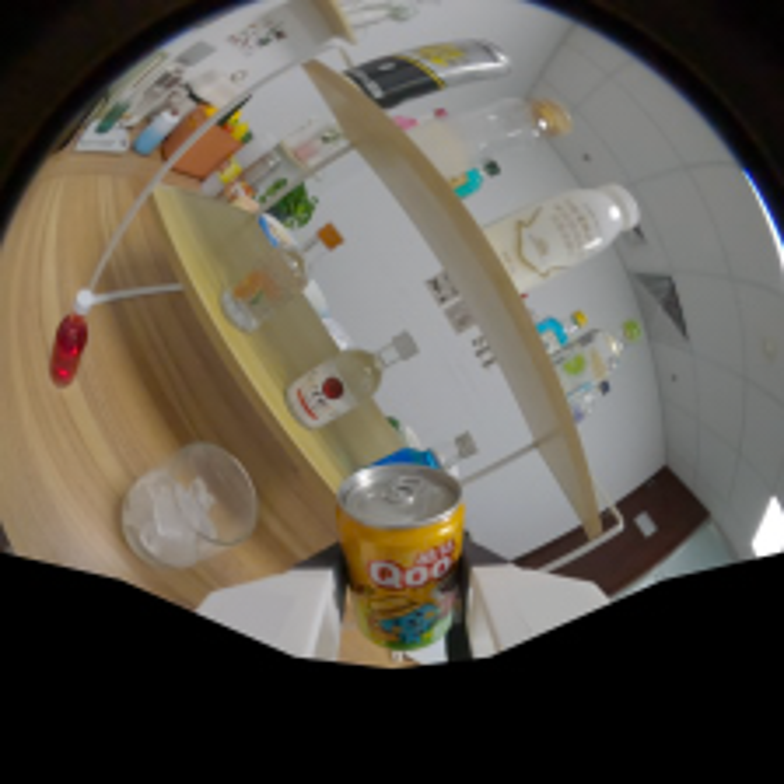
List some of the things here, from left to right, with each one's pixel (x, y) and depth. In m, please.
1. clear glass with ice: [201, 502]; 0.183 m
2. wooden shelf: [204, 232]; 0.202 m
3. green plant: [295, 208]; 1.148 m
4. white bottle: [348, 379]; 0.198 m
5. wooden shelf: [407, 173]; 0.159 m
6. white bottle: [568, 229]; 0.149 m

